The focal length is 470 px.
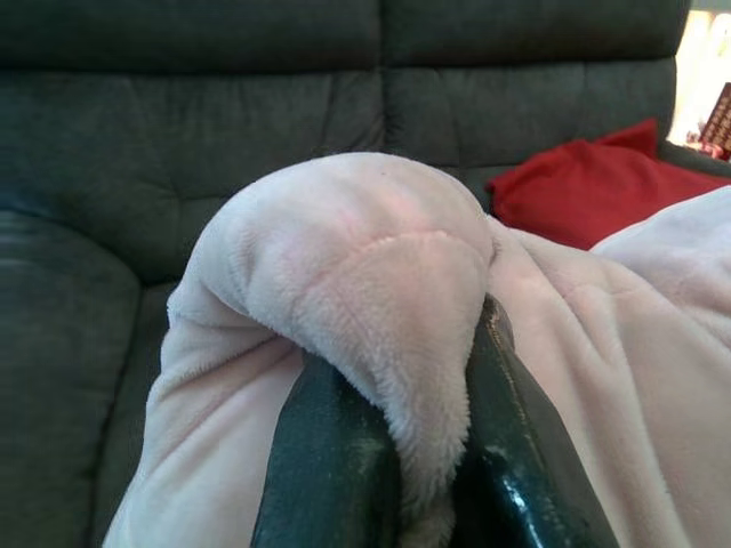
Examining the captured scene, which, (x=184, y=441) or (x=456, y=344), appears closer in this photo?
(x=456, y=344)

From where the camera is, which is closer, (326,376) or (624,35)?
(326,376)

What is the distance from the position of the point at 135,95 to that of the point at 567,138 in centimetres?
80.4

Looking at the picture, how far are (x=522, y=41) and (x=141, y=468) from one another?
97.5 centimetres

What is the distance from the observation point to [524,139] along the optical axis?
91.8 centimetres

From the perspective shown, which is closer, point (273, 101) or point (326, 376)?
point (326, 376)

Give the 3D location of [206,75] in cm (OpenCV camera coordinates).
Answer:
(-26.3, -31.9, 76.1)

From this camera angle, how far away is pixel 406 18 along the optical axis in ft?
2.727

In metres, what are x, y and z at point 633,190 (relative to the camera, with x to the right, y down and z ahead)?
(0.476, -0.139, 0.810)

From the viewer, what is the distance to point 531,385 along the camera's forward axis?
0.208ft

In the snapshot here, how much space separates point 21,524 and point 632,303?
0.456 metres

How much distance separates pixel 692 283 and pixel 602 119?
0.982m

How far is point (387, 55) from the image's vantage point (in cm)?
85.7

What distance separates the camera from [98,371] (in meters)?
0.537

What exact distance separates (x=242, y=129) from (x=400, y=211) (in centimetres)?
77.8

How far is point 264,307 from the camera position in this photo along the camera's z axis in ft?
0.214

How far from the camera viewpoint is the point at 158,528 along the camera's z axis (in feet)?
0.300

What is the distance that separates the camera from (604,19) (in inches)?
34.97

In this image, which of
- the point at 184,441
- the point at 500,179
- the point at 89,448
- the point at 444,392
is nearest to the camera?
the point at 444,392

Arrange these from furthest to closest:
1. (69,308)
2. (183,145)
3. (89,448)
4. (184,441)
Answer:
(183,145), (69,308), (89,448), (184,441)

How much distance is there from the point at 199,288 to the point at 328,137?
2.541 feet

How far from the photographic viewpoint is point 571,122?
938 millimetres

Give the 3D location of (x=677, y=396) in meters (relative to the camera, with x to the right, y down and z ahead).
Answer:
(0.068, 0.028, 0.099)
